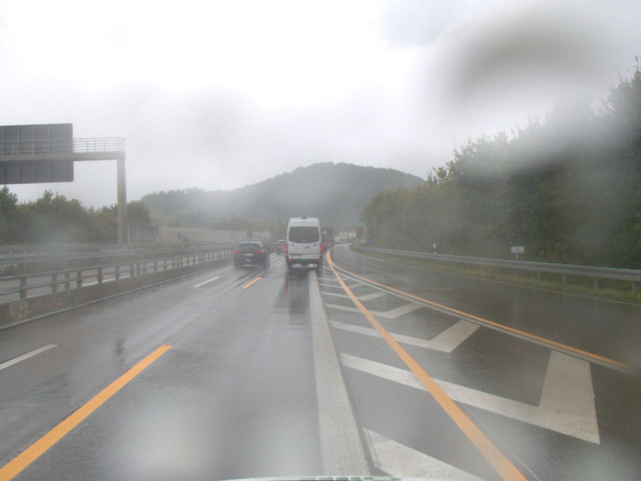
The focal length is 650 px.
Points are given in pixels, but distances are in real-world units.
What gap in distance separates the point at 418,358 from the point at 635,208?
1838 centimetres

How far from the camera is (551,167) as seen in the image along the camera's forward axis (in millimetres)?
30586

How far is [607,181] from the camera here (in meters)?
26.4

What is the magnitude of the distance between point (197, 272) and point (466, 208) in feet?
71.1

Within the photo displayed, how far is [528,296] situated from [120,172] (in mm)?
32685

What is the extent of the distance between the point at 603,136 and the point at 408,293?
462 inches

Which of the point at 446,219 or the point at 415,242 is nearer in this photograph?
the point at 446,219

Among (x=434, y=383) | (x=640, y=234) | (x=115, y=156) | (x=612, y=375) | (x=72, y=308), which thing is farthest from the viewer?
(x=115, y=156)

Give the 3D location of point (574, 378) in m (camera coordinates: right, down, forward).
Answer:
(2.86, 1.48, 7.32)

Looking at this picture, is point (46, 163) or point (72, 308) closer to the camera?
point (72, 308)

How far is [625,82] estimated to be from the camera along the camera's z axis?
78.5ft

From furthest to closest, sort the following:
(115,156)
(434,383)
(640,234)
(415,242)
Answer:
(415,242)
(115,156)
(640,234)
(434,383)

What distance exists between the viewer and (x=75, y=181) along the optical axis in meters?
49.3

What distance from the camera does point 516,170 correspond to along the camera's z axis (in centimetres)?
3137

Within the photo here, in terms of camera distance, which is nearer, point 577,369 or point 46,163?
point 577,369

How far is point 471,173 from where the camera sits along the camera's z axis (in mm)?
39087

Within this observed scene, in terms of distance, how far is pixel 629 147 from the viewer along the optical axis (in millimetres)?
24806

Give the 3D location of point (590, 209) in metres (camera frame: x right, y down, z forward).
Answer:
(11.78, -1.27, 28.26)

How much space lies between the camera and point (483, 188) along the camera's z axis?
3932 cm

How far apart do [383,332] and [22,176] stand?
45305mm

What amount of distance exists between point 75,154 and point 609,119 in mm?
37867

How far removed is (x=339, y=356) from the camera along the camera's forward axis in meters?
8.63

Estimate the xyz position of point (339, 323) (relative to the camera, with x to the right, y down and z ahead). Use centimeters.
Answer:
(35, 148, 1218)
